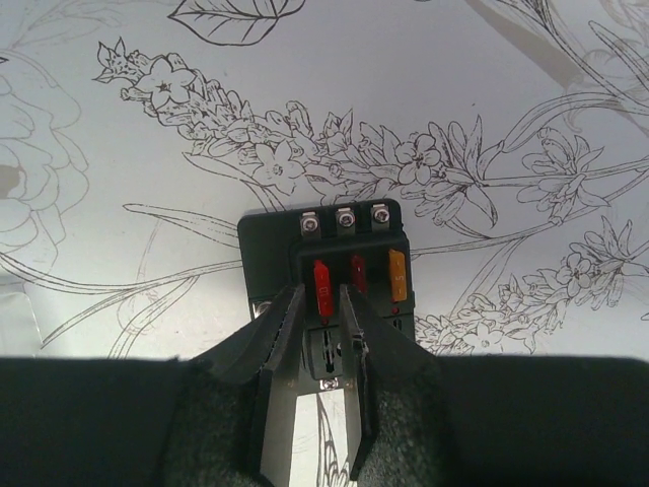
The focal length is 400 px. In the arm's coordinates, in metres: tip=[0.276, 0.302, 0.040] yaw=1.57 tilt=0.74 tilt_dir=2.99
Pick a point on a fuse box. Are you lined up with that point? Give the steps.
Fuse box: pixel (326, 248)
Going straight down, the gripper lands at: (311, 291)
Offset right in the image ~ 0.006 m
Offset up in the image ~ 0.015 m
Image right, in the arm's axes = (cos(yaw), sin(yaw)) = (cos(1.57), sin(1.57)) = (0.001, 1.000)
Image up, in the arm's axes = (-sin(yaw), cos(yaw)) = (-1.000, 0.001)
Move = offset right * image right + offset up * image up = 0.006 * (0.001, 1.000) + 0.015 * (-1.000, 0.001) = (-0.015, 0.006) m
Target = tip + move = (0.276, 0.302) + (-0.015, 0.006) = (0.261, 0.308) m
Distance to move = sqrt((-0.015)**2 + 0.006**2) = 0.016 m
Lined up (within 0.02 m)? 0.016 < 0.02, so yes
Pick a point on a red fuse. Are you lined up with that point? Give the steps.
Red fuse: pixel (320, 273)
Going straight down, the gripper lands at: (311, 291)
Offset right in the image ~ 0.003 m
Offset up in the image ~ 0.007 m
Image right, in the arm's axes = (cos(yaw), sin(yaw)) = (cos(1.57), sin(1.57)) = (0.001, 1.000)
Image up, in the arm's axes = (-sin(yaw), cos(yaw)) = (-1.000, 0.001)
Move = offset right * image right + offset up * image up = 0.003 * (0.001, 1.000) + 0.007 * (-1.000, 0.001) = (-0.007, 0.003) m
Target = tip + move = (0.276, 0.302) + (-0.007, 0.003) = (0.269, 0.305) m
Distance to move = sqrt((-0.007)**2 + 0.003**2) = 0.008 m
Lined up (within 0.02 m)? 0.008 < 0.02, so yes
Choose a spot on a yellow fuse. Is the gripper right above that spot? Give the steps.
Yellow fuse: pixel (398, 259)
Going straight down, the gripper lands at: (311, 291)
Offset right in the image ~ 0.034 m
Offset up in the image ~ 0.011 m
Image right, in the arm's axes = (cos(yaw), sin(yaw)) = (cos(1.57), sin(1.57)) = (0.001, 1.000)
Image up, in the arm's axes = (-sin(yaw), cos(yaw)) = (-1.000, 0.001)
Move = offset right * image right + offset up * image up = 0.034 * (0.001, 1.000) + 0.011 * (-1.000, 0.001) = (-0.011, 0.034) m
Target = tip + move = (0.276, 0.302) + (-0.011, 0.034) = (0.265, 0.336) m
Distance to move = sqrt((-0.011)**2 + 0.034**2) = 0.036 m
Lined up (within 0.02 m)? 0.036 >= 0.02, so no
